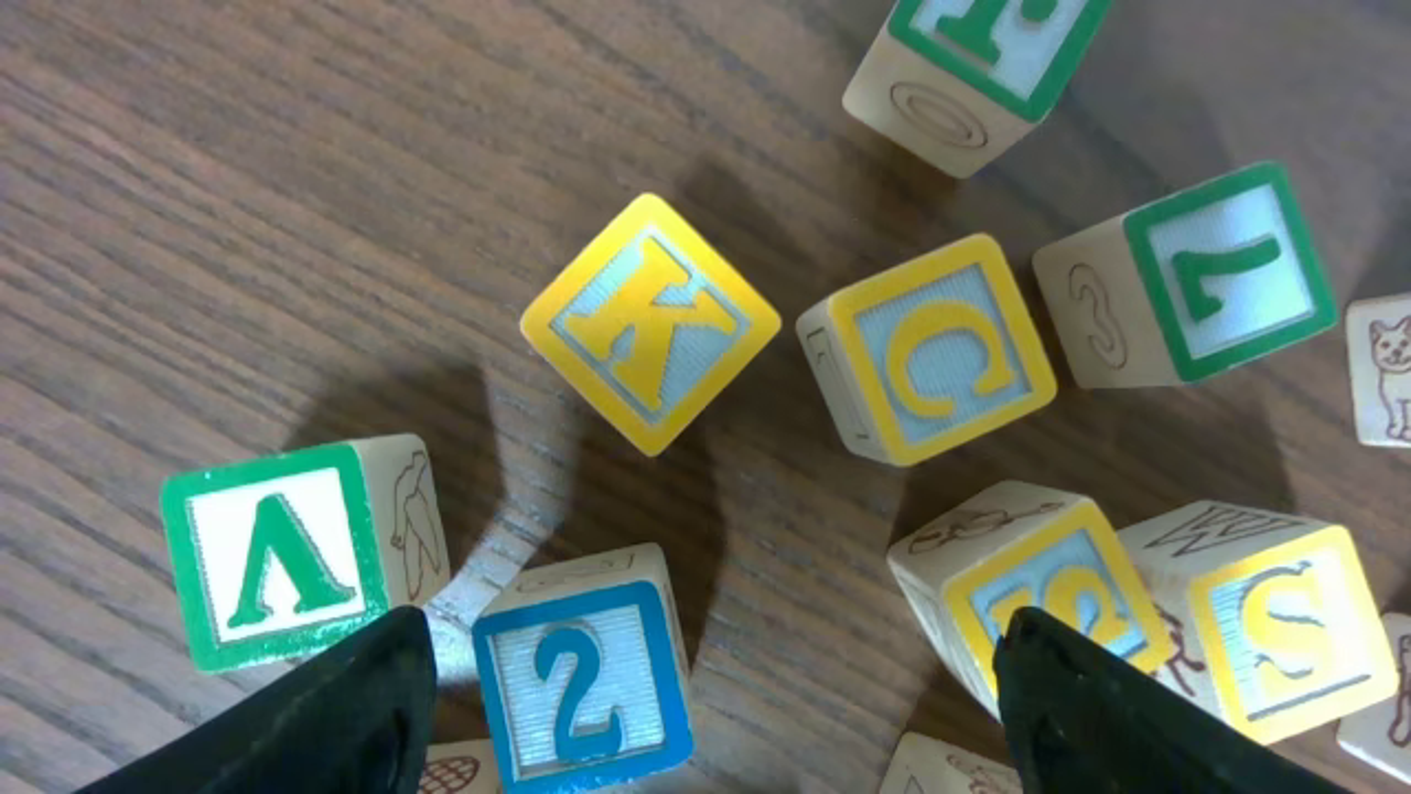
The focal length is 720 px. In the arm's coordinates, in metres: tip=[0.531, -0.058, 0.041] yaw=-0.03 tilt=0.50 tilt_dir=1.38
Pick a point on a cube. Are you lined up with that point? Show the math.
Cube: at (580, 653)
Where the gripper would land: (686, 581)
Offset right in the picture ≈ -0.018 m
Offset up in the picture ≈ -0.005 m
Picture right, in the arm's axes = (cos(yaw), sin(yaw)) = (cos(-0.03), sin(-0.03)) = (1.000, -0.030)
Picture up, in the arm's axes = (-sin(yaw), cos(yaw)) = (0.030, 1.000)
Move = offset right · picture right + offset up · picture up = -0.018 · (1.000, -0.030) + (-0.005) · (0.030, 1.000) = (-0.018, -0.004) m
Goal = tip + move = (0.531, -0.058) + (-0.018, -0.004) = (0.513, -0.062) m
Length of the move = √((-0.018)² + (-0.004)²) = 0.018 m
Lined up (within 0.02 m)? 0.018 < 0.02, so yes
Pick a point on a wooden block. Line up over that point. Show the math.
Wooden block: at (922, 349)
Where the gripper would land: (686, 581)
Offset right in the picture ≈ 0.036 m
Offset up in the picture ≈ 0.042 m
Picture right, in the arm's axes = (cos(yaw), sin(yaw)) = (cos(-0.03), sin(-0.03)) = (1.000, -0.030)
Picture up, in the arm's axes = (-sin(yaw), cos(yaw)) = (0.030, 1.000)
Move = offset right · picture right + offset up · picture up = 0.036 · (1.000, -0.030) + 0.042 · (0.030, 1.000) = (0.037, 0.041) m
Goal = tip + move = (0.531, -0.058) + (0.037, 0.041) = (0.568, -0.017) m
Length of the move = √(0.037² + 0.041²) = 0.055 m
Lined up to begin with (within 0.02 m)? 0.055 ≥ 0.02, so no
